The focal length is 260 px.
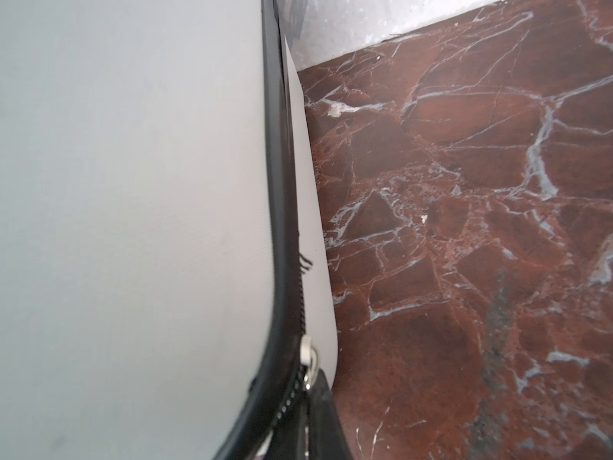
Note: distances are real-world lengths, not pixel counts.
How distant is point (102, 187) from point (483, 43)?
32.6 cm

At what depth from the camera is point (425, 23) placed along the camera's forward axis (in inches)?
11.94

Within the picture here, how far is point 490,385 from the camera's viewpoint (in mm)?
132

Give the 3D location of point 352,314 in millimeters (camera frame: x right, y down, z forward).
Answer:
(31, 55, 178)

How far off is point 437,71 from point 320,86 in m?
0.137

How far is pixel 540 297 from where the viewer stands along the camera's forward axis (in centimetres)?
14.1

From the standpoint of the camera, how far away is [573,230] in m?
0.149

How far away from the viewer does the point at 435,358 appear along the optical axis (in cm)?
14.7

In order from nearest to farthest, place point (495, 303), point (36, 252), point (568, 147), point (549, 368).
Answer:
point (36, 252) → point (549, 368) → point (495, 303) → point (568, 147)

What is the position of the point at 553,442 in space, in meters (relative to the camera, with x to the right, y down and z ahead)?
(0.109, 0.088, 0.115)

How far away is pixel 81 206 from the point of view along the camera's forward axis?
0.051 m

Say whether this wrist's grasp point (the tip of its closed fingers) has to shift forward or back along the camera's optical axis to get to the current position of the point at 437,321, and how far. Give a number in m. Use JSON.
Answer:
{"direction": "forward", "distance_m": 0.061}

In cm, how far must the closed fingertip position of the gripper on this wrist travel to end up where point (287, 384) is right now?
1.6

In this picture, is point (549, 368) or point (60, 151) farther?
point (549, 368)

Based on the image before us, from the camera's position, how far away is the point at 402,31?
0.314m

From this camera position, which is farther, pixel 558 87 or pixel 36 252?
pixel 558 87

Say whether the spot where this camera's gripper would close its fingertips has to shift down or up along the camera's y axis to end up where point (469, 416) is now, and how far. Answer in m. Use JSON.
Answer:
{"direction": "down", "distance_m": 0.036}

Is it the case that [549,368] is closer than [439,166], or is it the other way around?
[549,368]

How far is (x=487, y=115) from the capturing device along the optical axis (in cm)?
20.8

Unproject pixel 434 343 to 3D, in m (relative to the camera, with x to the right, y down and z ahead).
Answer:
(0.074, 0.062, 0.151)

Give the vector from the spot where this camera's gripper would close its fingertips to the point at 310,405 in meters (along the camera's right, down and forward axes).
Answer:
(0.003, -0.004, -0.020)

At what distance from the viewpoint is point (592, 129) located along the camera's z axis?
0.559ft

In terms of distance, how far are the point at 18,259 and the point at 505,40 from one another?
0.342 m

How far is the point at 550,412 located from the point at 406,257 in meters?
0.097

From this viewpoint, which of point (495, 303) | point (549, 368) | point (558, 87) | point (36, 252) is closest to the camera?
point (36, 252)

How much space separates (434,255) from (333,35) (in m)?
0.337

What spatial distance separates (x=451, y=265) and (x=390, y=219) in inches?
2.08
